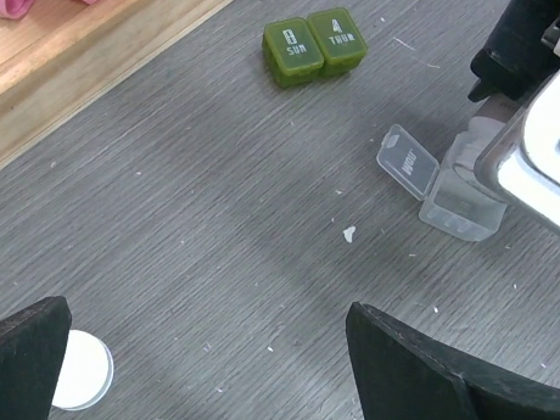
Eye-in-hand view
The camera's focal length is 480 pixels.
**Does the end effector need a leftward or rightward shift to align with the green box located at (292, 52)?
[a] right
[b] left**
a

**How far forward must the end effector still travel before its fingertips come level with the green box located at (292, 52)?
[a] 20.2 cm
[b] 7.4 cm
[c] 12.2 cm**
a

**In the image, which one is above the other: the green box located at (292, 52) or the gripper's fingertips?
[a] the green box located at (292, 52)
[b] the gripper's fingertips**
a

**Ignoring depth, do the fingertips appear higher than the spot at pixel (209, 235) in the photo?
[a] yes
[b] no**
b

